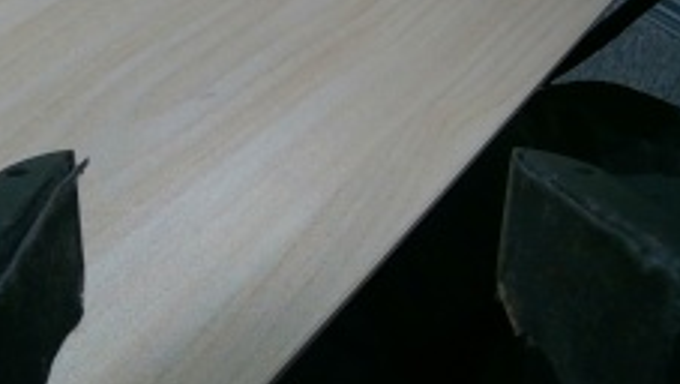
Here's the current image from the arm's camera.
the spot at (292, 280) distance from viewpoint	145 mm.
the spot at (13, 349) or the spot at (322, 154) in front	The spot at (13, 349).
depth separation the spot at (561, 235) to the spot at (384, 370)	52 mm.
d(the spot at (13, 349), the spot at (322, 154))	102 mm.
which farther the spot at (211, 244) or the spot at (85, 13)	The spot at (85, 13).
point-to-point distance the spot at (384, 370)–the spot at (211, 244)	46 mm.
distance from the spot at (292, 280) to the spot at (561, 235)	68 mm.
